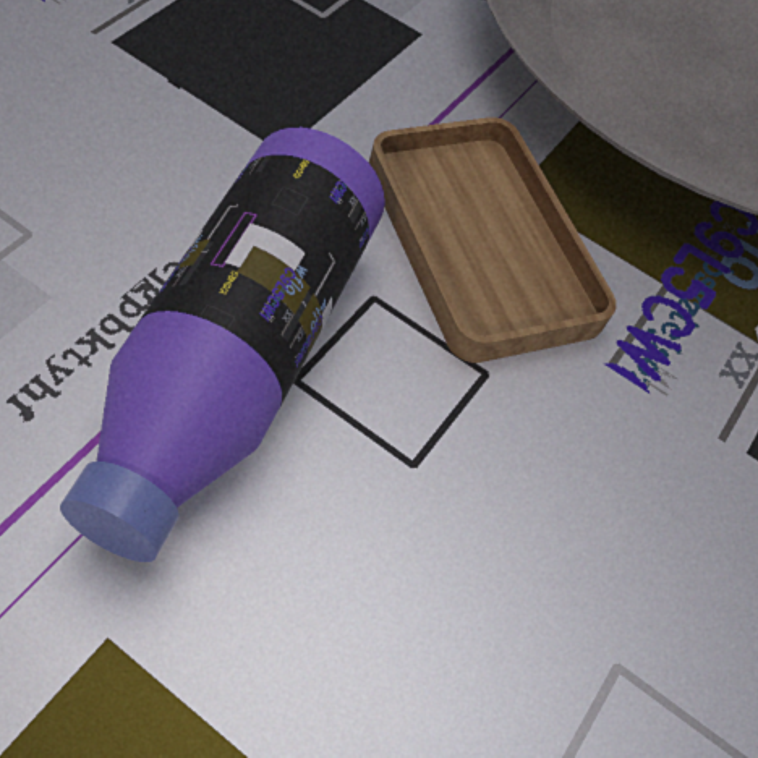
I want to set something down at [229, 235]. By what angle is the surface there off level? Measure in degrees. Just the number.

24

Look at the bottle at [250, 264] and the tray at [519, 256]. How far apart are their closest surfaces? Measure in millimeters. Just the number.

16

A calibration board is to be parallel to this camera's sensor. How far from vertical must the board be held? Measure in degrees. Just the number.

56

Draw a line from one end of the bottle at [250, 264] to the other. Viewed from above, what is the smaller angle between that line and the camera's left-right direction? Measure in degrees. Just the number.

69

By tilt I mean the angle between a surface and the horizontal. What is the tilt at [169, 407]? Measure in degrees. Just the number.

23

